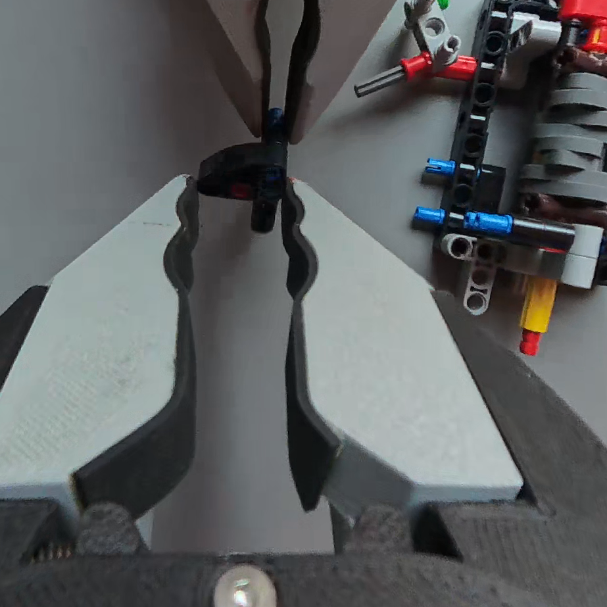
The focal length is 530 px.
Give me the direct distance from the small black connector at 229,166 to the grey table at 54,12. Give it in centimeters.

10.3 cm

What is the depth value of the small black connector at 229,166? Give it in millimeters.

130 mm

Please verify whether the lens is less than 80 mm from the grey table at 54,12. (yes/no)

No

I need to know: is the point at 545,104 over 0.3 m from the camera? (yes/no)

No

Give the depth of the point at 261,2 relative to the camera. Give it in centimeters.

10.9 cm

